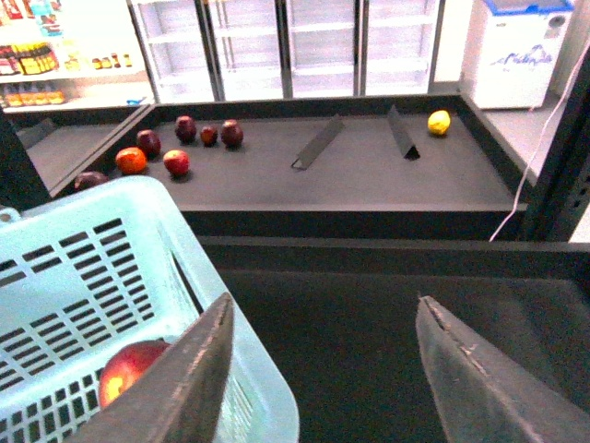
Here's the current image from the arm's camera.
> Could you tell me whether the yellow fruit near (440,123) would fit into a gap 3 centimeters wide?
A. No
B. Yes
A. No
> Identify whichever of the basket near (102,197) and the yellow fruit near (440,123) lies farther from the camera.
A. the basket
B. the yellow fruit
B. the yellow fruit
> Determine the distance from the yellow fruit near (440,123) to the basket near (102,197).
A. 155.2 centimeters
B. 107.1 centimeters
B. 107.1 centimeters
